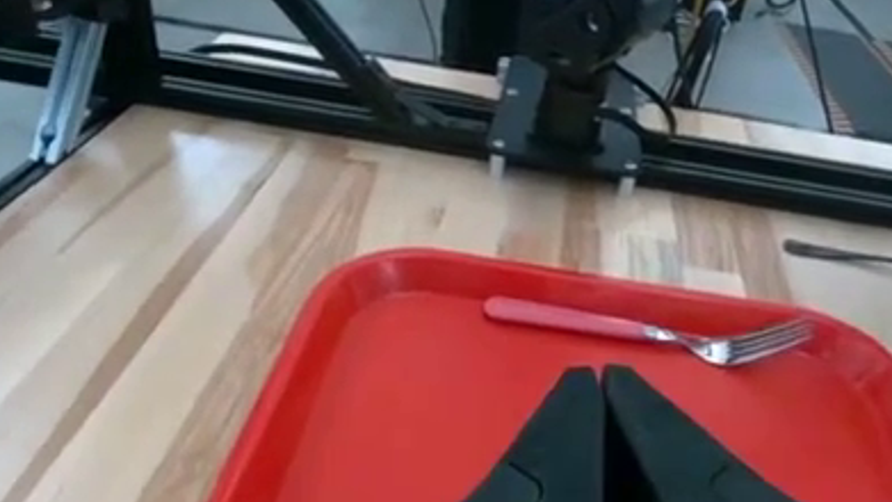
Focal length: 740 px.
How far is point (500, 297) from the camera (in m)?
0.464
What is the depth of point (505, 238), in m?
0.524
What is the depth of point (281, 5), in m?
0.553
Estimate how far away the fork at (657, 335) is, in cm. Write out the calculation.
Real span ≈ 16.9 cm
Endpoints: (528, 325), (799, 346)
Span in the image = √((799 - 528)² + (346 - 325)²) = 272 px
Distance from the camera = focal length × real span / span in the image = 740 × 16.9 / 272 = 46.0 cm
